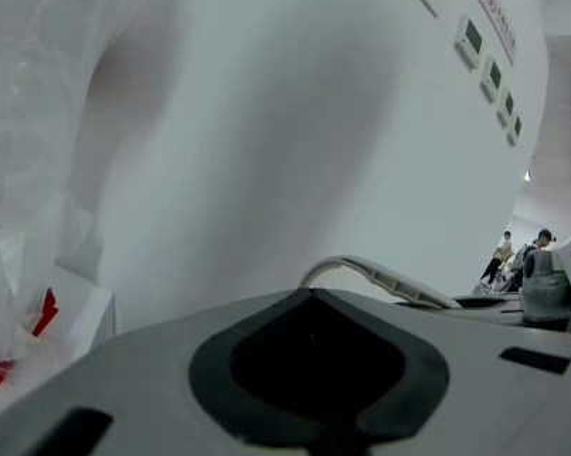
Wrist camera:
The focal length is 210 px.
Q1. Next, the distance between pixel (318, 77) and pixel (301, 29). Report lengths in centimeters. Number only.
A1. 6.1

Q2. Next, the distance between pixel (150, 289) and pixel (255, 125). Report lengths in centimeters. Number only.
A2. 24.6

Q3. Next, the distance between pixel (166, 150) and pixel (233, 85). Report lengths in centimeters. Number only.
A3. 9.8

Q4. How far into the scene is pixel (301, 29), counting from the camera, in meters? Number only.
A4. 0.176

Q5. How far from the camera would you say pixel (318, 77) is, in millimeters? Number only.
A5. 208

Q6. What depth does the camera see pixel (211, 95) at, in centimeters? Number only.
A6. 18.8

